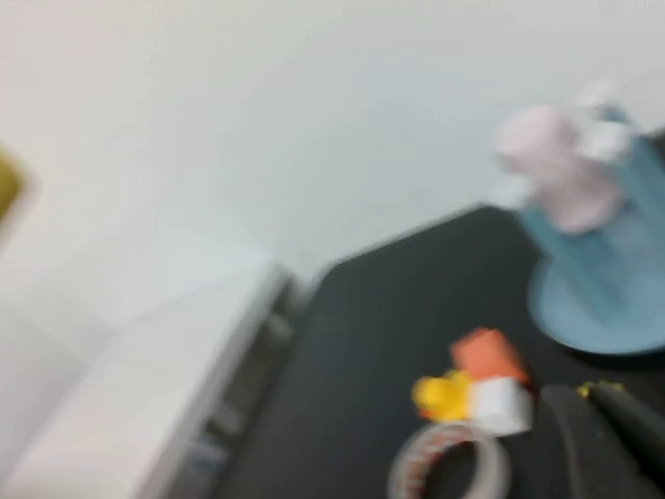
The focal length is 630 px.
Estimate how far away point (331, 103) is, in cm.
78.7
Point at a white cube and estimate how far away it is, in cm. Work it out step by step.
Position in the image: (502, 410)
Opposite edges: (501, 377), (501, 436)
Apparent size = 436 - 377 = 59 px
Physical size ≈ 4.5 cm
Depth = focal length * physical size / apparent size = 630 * 4.5 / 59 = 48.1 cm
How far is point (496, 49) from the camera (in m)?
0.662
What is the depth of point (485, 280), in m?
0.662
